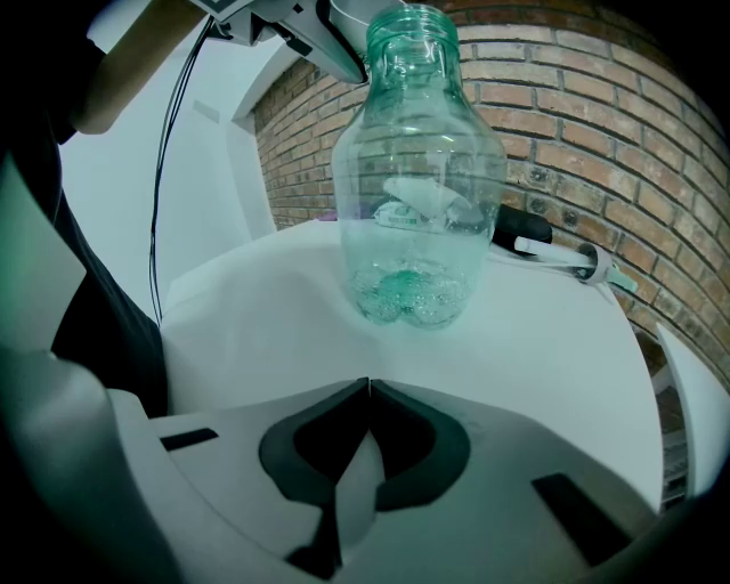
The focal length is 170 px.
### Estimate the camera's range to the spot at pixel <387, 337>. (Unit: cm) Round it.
14 centimetres

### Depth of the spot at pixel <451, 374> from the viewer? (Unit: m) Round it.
0.11 metres

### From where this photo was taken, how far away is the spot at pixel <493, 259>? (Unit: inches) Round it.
9 inches

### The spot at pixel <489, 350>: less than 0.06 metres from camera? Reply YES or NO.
NO

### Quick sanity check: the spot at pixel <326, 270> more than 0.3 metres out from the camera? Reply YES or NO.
NO

